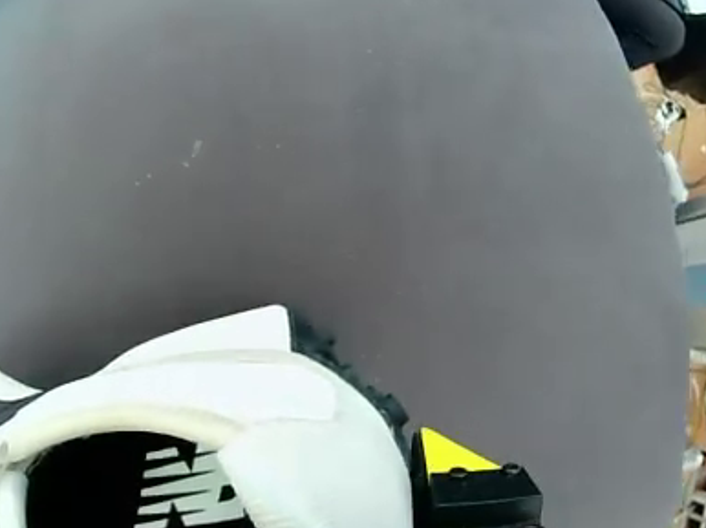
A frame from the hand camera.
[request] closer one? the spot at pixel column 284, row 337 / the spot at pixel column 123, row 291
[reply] spot at pixel column 284, row 337
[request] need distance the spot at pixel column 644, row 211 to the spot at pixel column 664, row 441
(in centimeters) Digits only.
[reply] 18.9
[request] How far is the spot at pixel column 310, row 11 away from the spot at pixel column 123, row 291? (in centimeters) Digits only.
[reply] 20.6
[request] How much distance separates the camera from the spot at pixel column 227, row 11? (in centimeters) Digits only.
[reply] 21.2
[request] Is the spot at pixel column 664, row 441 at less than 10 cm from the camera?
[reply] No
